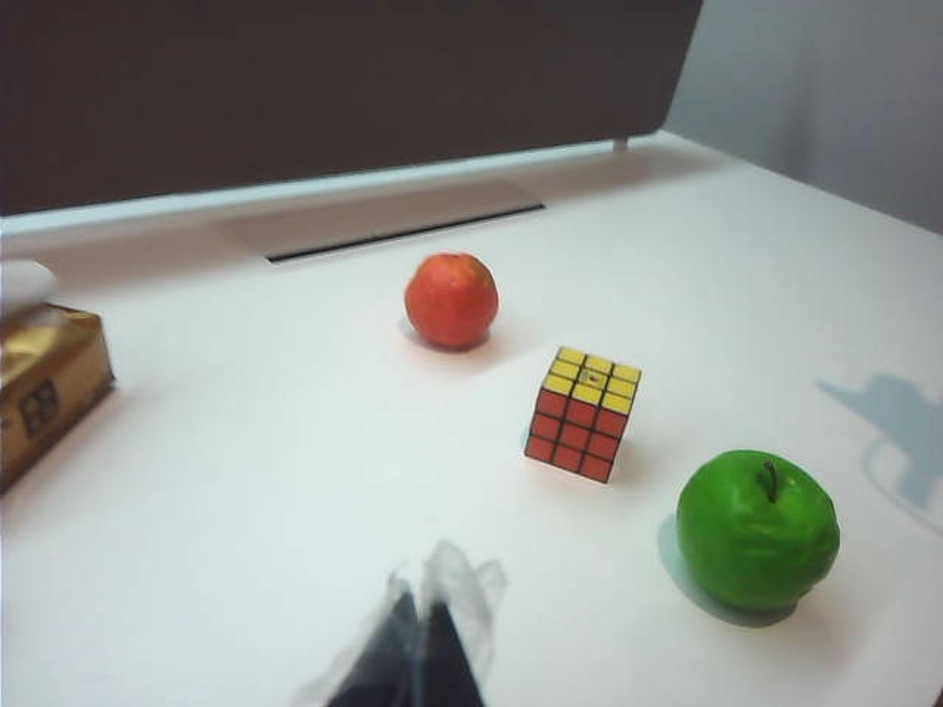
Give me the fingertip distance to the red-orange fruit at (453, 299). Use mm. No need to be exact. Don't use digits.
four hundred thirteen millimetres

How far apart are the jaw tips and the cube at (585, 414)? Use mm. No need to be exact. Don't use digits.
three hundred twenty-four millimetres

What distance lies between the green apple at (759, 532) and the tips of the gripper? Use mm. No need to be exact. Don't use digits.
two hundred seventy-nine millimetres

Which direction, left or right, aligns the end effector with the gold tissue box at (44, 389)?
left

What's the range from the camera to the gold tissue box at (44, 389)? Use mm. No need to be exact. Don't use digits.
three hundred seventy millimetres

